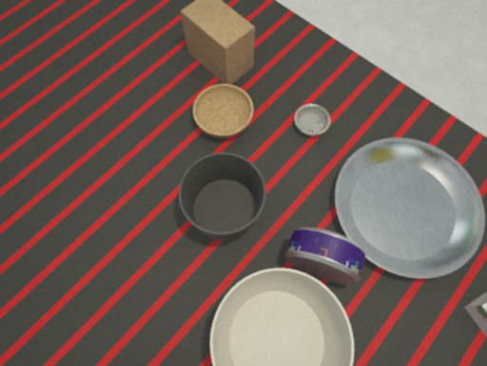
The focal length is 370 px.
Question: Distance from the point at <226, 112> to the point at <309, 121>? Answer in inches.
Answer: About 4.7 inches

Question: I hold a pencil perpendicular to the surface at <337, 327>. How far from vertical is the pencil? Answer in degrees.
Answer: About 77°

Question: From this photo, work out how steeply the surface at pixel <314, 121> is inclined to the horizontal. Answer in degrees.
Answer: About 0°

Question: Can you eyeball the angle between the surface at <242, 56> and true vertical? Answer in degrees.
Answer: About 0°

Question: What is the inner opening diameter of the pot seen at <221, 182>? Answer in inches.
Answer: About 3.8 inches

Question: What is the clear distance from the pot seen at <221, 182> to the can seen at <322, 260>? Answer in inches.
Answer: About 1.7 inches

